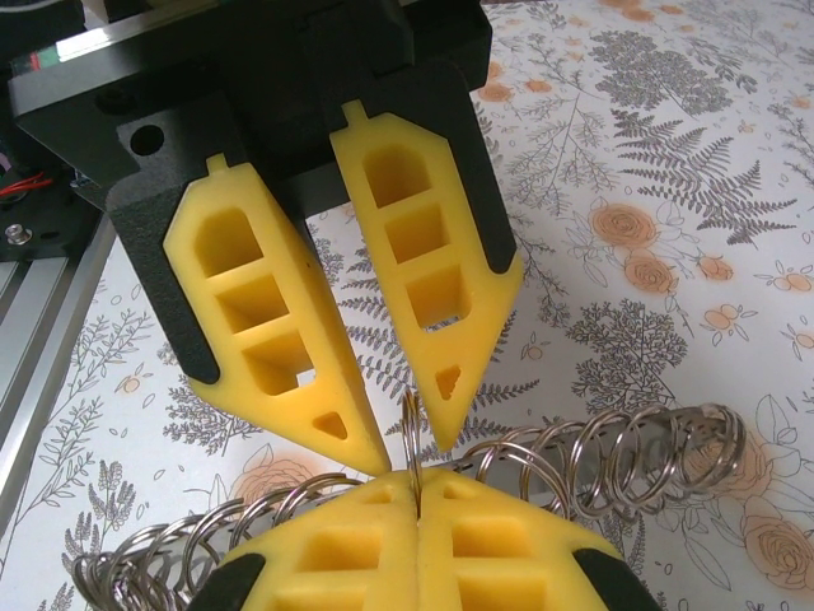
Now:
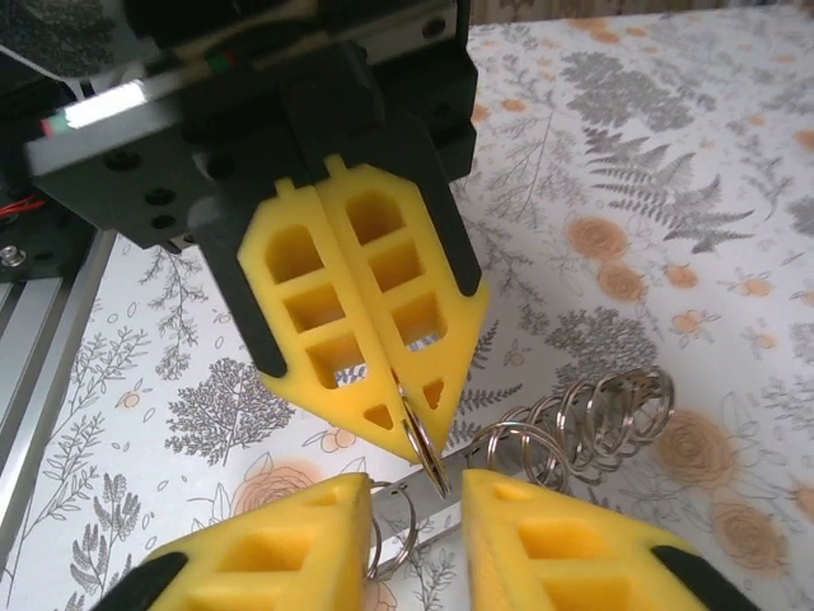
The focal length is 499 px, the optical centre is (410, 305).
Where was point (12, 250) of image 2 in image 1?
[17, 228]
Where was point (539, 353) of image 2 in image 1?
[559, 346]
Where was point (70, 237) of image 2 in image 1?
[77, 216]
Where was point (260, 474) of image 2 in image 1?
[259, 466]
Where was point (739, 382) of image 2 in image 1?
[777, 384]
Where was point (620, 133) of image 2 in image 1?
[651, 115]
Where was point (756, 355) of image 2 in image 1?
[796, 355]
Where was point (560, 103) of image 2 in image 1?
[588, 84]
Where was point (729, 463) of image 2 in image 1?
[764, 472]
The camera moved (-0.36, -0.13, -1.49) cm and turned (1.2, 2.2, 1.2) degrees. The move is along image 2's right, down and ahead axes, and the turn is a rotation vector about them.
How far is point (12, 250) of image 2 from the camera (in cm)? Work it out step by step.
Same point in image 1: (17, 228)
Lens distortion: small
With the camera's turn undone = (17, 228) rotated by (-1.2, -2.2, -1.2) degrees = (-15, 245)
Shift in x = -15 - 12 = -27 px
Pixels from centre = -15 - 410 = -425 px
Depth = (focal length * move right - pixels from centre * move ahead) / shift = (499 * (-0.36) - (-425) * (-1.49)) / (-27) = (-179.64 - 633.25) / (-27) = -812.89 / (-27) = 30.1 cm
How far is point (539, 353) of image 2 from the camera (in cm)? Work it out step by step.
Same point in image 1: (559, 346)
Lens distortion: small
With the camera's turn undone = (559, 346) rotated by (-1.2, -2.2, -1.2) degrees = (540, 353)
Shift in x = 540 - 539 = 1 px, too small to triangulate
Depth by eye ~ 27.3 cm
